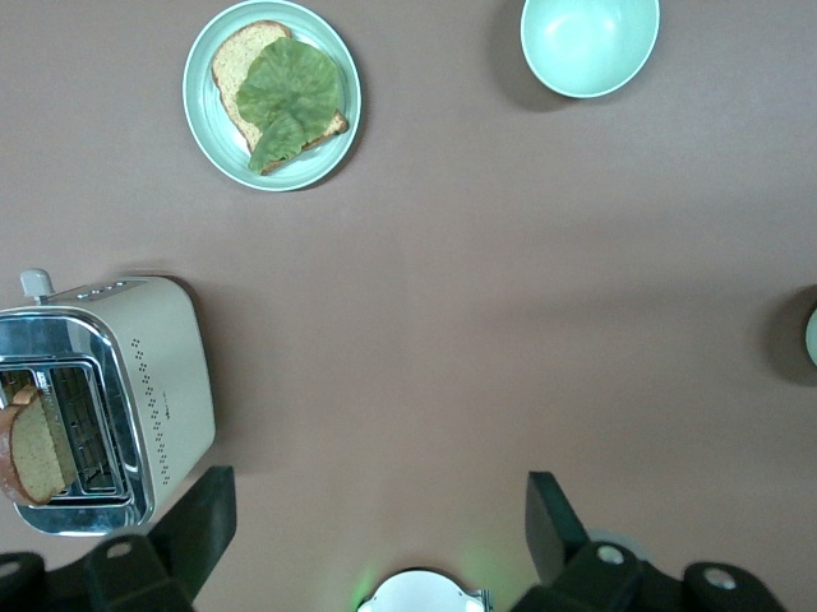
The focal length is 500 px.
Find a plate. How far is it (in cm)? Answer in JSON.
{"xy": [222, 143], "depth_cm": 56.8}
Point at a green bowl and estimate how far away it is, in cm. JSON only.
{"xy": [585, 47], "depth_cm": 53.5}
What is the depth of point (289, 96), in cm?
53.2
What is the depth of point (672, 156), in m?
0.563
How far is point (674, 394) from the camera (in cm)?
63.6
